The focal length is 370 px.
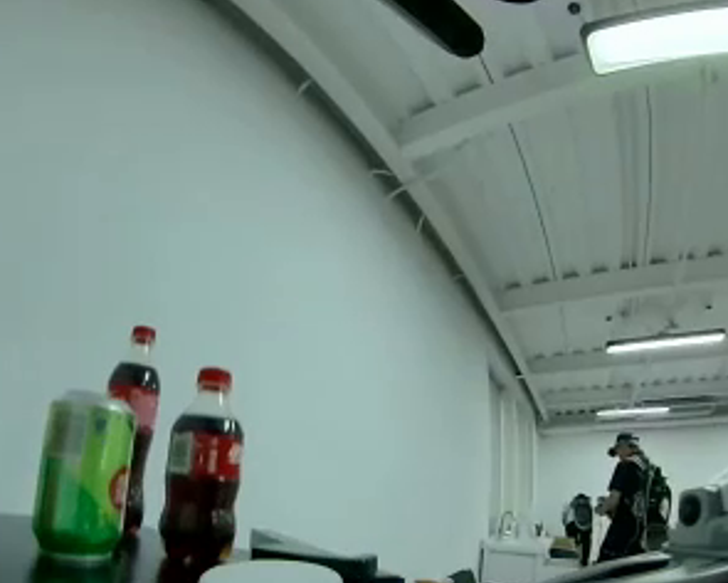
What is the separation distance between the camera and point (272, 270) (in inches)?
45.97

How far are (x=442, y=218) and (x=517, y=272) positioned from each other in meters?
1.178

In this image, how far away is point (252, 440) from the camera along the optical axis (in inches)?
35.20

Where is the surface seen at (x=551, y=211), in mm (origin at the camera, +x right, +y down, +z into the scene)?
(1238, -569, 2570)

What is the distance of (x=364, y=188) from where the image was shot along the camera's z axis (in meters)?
1.944

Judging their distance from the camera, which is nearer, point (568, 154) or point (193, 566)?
point (193, 566)

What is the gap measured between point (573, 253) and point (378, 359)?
6.910ft

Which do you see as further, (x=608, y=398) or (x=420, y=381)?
(x=608, y=398)

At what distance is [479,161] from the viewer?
2.258m

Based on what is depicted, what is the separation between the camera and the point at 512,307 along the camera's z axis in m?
3.348

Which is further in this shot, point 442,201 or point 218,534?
point 442,201

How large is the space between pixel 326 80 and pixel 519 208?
5.024 feet

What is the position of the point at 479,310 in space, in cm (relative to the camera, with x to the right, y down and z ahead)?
(107.2, 14.3, 358.4)

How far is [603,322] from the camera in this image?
3.782 metres

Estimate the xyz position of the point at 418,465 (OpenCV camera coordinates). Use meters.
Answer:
(0.301, 0.837, 1.741)

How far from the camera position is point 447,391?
233.1cm

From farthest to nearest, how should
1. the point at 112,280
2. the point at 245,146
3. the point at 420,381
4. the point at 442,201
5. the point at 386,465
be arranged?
1. the point at 442,201
2. the point at 420,381
3. the point at 386,465
4. the point at 245,146
5. the point at 112,280

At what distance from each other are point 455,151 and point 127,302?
6.437 feet

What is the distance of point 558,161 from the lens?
2211 millimetres

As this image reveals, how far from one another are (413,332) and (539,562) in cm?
201.0

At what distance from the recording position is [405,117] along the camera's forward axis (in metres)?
2.012

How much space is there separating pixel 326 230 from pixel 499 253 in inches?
73.77

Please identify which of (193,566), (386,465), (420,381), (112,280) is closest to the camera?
(193,566)
